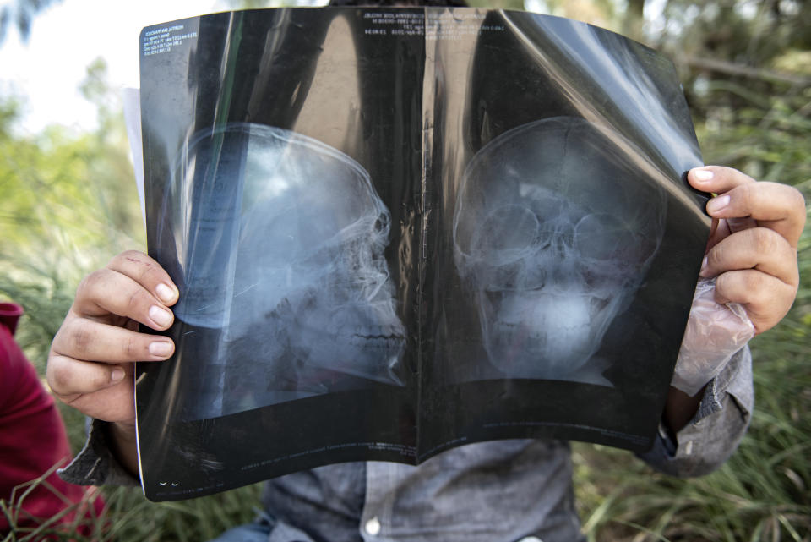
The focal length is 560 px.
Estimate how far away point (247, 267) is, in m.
0.361
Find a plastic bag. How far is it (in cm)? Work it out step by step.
Pixel: (710, 338)
Opposite edges: (688, 394), (715, 279)
Span in pixels = √((715 − 688)² + (394 − 279)²) = 118 px
Physical span ≈ 8.2 cm
Distance from the camera = focal length × physical span ÷ span in pixels = 560 × 8.2 ÷ 118 = 38.9 cm
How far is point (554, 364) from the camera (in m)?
0.402
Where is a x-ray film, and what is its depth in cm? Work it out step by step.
Pixel: (406, 236)
Opposite edges: (170, 274), (698, 194)
Span in pixels = √((698 − 170)² + (274 − 194)²) = 534 px
Physical span ≈ 35.5 cm
Distance from the camera = focal length × physical span ÷ span in pixels = 560 × 35.5 ÷ 534 = 37.2 cm
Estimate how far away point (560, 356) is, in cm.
40.1
